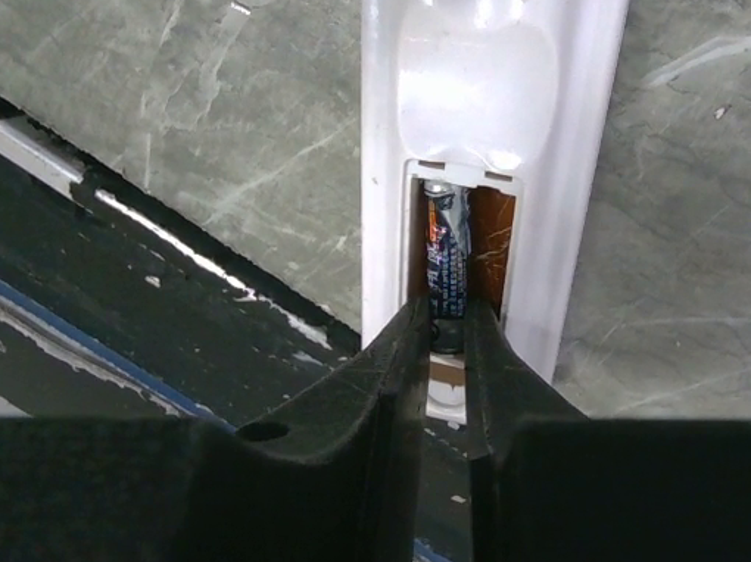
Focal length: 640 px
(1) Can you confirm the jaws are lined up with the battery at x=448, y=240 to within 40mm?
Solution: Yes
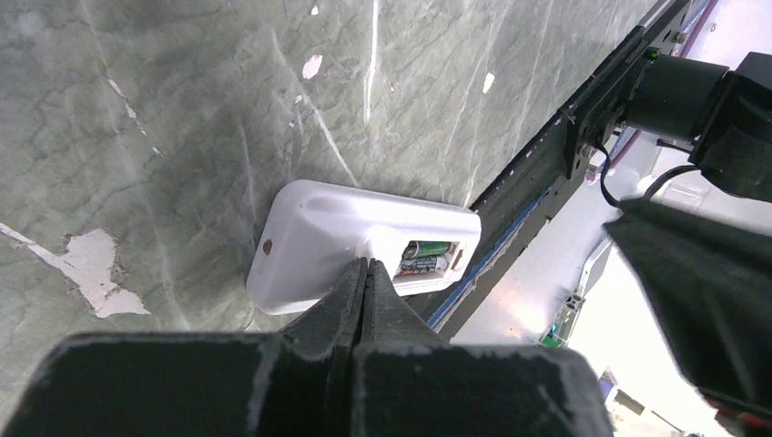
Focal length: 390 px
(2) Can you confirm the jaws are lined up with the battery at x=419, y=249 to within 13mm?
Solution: No
